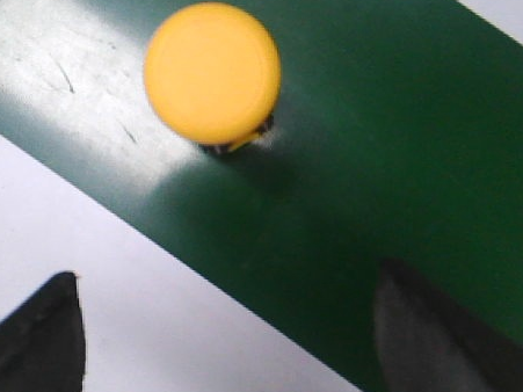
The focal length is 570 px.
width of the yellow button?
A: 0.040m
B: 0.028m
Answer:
B
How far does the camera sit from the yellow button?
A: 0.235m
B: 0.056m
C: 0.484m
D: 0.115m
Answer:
D
